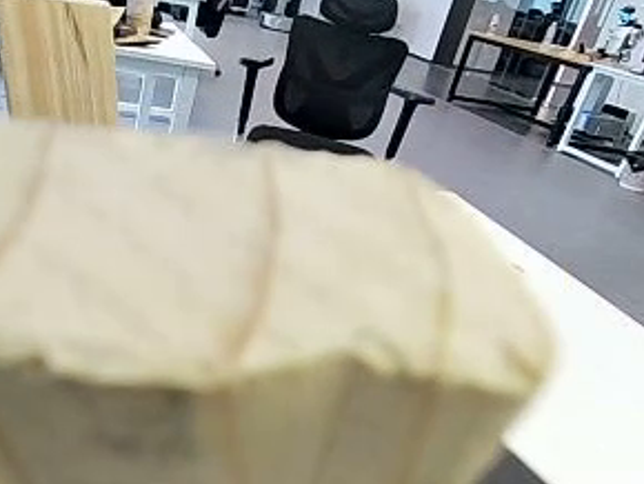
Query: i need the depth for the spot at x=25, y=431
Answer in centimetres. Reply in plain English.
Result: It's 4.4 cm away.
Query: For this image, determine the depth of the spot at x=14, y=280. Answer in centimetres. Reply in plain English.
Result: Around 4.3 cm.
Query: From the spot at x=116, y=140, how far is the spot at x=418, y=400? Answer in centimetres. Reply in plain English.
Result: Approximately 3.1 cm.
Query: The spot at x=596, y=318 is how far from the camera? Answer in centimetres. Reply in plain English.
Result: About 68.0 cm from the camera.
